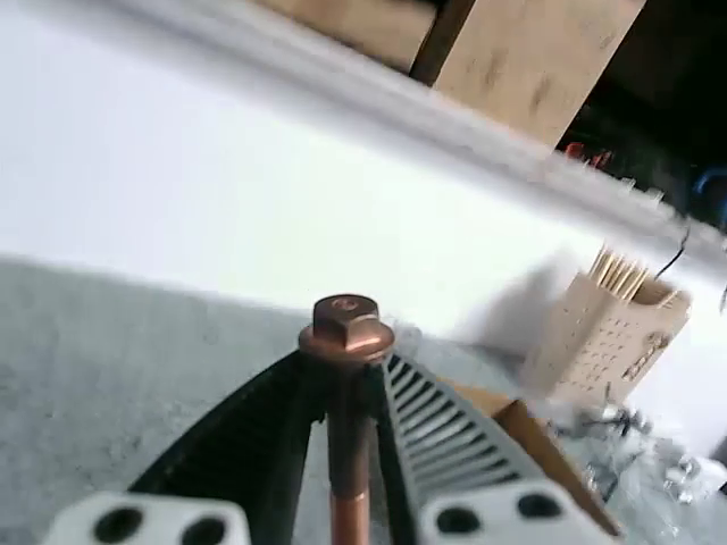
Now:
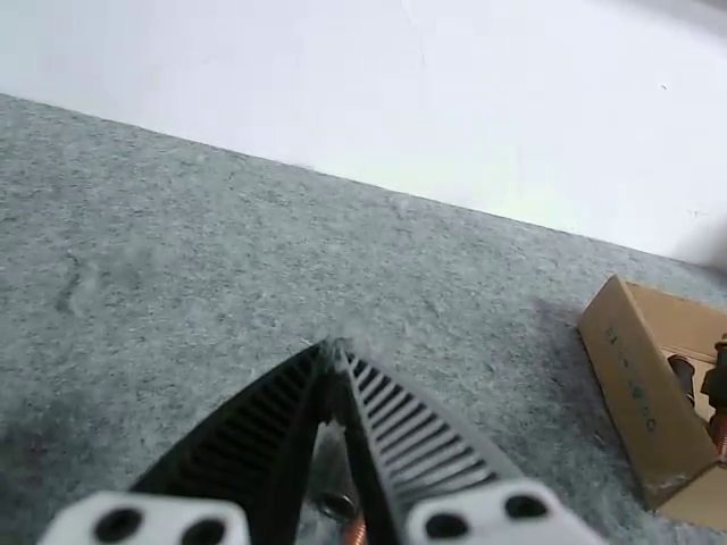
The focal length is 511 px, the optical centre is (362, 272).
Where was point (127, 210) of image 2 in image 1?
out of view
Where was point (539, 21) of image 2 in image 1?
[318, 157]
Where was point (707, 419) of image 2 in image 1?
hidden
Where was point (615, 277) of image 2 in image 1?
hidden
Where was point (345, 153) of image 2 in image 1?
[151, 263]
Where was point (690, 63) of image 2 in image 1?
[438, 190]
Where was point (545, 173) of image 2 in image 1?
[338, 275]
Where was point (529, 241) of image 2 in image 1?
hidden
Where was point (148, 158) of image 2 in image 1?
out of view
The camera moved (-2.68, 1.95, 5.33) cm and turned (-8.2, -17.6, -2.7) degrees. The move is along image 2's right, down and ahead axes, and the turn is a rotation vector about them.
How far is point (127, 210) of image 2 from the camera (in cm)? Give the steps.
In image 1: out of view, so can't triangulate
Depth ~ 33.6 cm
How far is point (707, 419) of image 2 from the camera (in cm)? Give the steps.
In image 1: hidden, so can't triangulate
Depth ~ 33.9 cm
